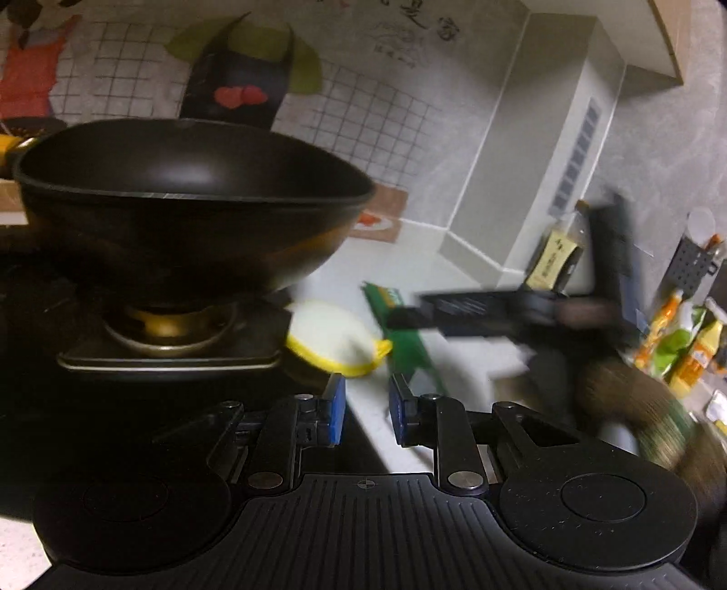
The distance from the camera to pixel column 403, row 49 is 50 cm.
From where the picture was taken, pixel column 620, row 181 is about 57 cm away.
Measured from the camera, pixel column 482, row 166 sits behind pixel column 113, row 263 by 56 cm.
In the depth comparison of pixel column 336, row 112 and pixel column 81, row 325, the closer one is pixel column 81, row 325.
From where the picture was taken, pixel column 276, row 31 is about 40 cm away.
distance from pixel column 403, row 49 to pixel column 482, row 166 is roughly 32 cm
